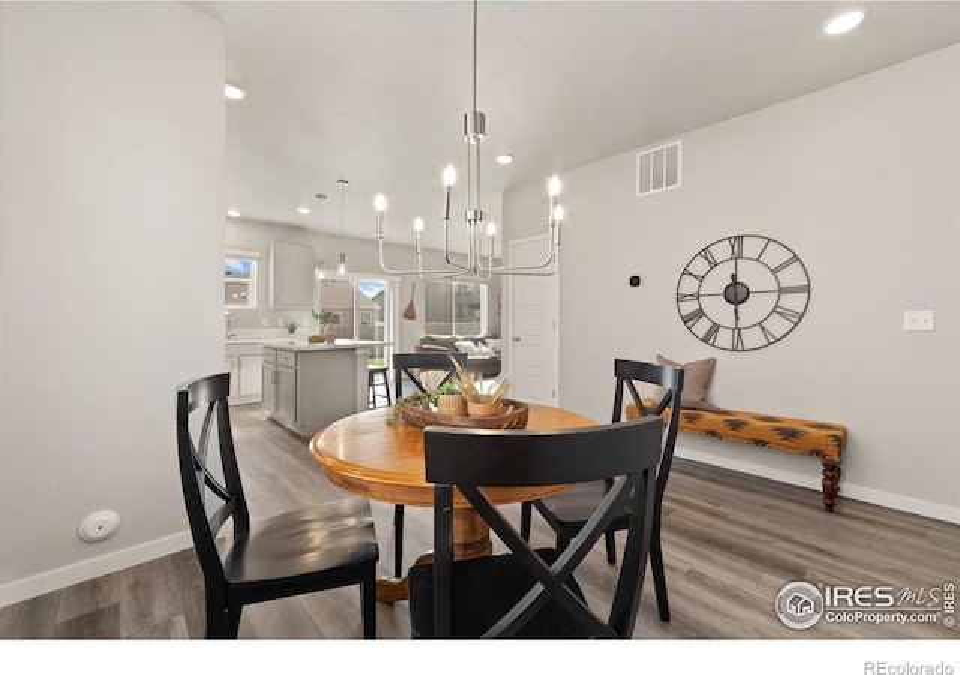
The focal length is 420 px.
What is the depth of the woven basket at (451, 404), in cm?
149.8
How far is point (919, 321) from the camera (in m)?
2.496
